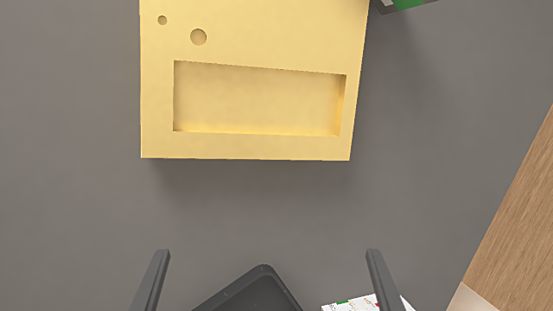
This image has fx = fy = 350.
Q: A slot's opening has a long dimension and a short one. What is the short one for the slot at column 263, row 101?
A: 5.1 centimeters
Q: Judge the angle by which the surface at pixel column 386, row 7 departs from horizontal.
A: 90 degrees
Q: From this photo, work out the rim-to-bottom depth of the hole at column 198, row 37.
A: 0.7 centimeters
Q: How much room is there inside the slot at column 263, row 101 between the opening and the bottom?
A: 1.1 centimeters
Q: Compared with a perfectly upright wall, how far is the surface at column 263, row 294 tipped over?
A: 90 degrees
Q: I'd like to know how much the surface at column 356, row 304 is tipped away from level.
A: 90 degrees
